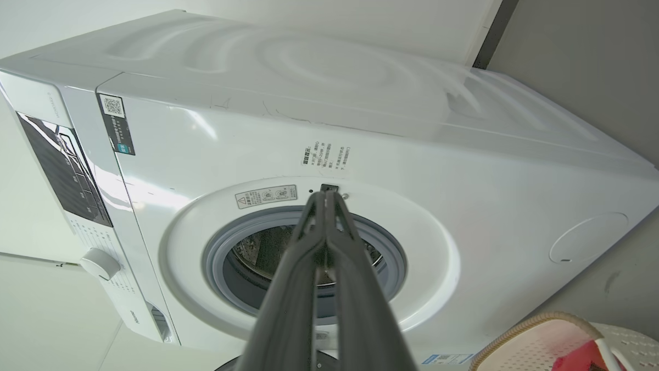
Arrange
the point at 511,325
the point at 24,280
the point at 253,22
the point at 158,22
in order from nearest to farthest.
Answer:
the point at 158,22
the point at 511,325
the point at 253,22
the point at 24,280

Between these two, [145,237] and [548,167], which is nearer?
[548,167]

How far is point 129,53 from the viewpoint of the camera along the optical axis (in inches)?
12.70

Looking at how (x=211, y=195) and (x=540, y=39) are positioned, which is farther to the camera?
(x=540, y=39)

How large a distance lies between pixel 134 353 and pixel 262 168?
1.08 meters

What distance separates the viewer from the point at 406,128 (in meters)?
0.31

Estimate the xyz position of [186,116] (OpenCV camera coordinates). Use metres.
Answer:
(-0.142, -0.069, 0.265)

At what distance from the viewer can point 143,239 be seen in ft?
1.24

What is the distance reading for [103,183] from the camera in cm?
31.7

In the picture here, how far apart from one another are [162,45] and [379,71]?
36.7 centimetres

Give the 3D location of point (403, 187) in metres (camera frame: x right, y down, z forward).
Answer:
(0.089, 0.002, 0.326)

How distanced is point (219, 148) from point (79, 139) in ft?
0.51

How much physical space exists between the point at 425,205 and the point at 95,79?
0.39 metres

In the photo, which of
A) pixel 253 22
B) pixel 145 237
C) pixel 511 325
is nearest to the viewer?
pixel 145 237

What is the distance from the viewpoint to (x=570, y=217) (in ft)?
1.22

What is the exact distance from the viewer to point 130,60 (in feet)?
1.01

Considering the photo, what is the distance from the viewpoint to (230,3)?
0.72 meters

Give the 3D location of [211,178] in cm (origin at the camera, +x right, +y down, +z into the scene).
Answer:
(-13.8, -0.9, 31.2)

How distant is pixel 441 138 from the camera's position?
0.31 m

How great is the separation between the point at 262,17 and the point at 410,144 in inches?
27.02

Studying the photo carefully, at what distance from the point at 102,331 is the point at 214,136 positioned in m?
1.20

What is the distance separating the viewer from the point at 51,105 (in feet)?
0.83

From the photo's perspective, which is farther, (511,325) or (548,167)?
(511,325)
